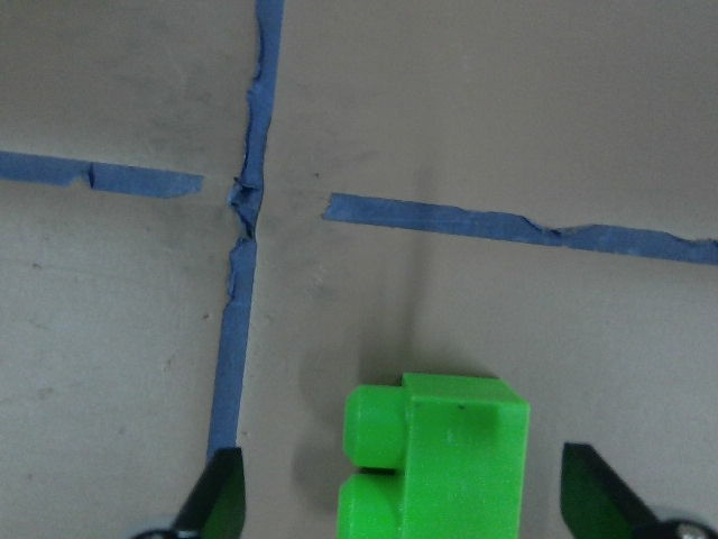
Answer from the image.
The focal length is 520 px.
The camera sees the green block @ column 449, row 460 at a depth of 162mm.
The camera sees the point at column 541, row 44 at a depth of 188mm.
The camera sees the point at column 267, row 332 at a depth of 194mm.
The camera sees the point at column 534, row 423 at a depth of 197mm.
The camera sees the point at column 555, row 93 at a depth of 189mm.
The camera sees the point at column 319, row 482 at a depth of 198mm.
